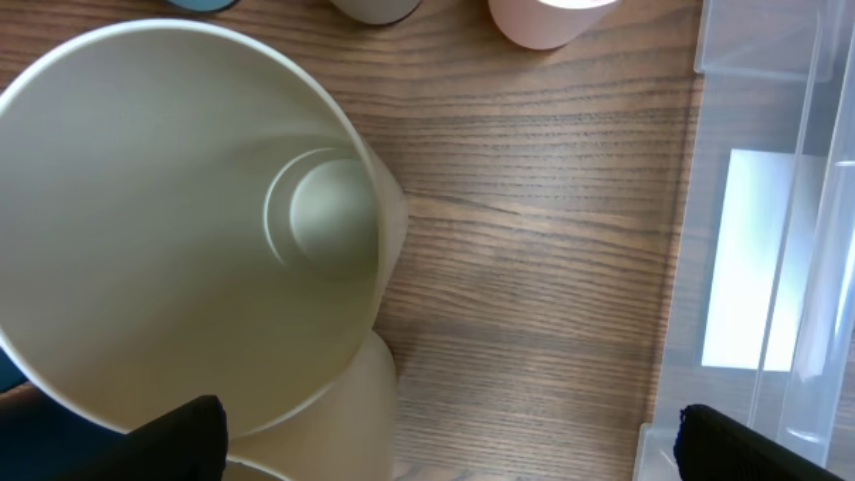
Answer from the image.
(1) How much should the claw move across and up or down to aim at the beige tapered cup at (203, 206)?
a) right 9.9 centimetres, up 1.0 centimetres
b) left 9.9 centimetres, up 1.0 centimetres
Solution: b) left 9.9 centimetres, up 1.0 centimetres
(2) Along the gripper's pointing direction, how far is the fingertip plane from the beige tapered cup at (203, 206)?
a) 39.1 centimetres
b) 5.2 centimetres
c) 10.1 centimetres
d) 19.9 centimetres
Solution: c) 10.1 centimetres
